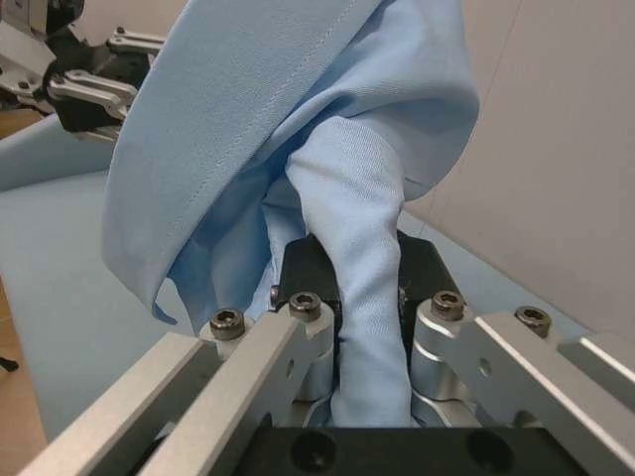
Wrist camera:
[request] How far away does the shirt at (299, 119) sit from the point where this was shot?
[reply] 6.3 in.
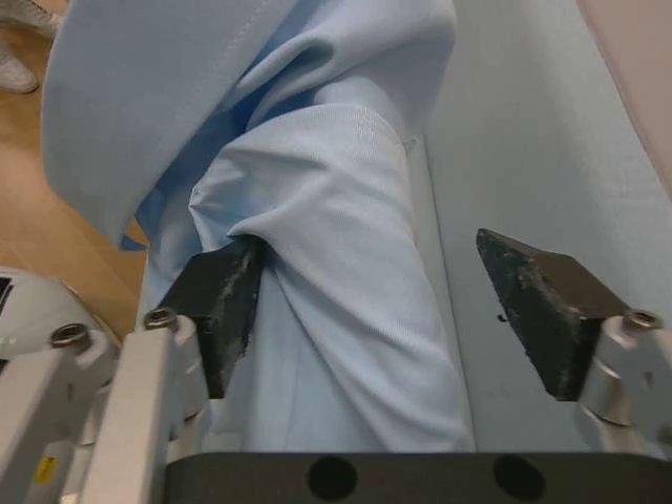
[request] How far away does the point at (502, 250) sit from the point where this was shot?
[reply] 6.6 in.
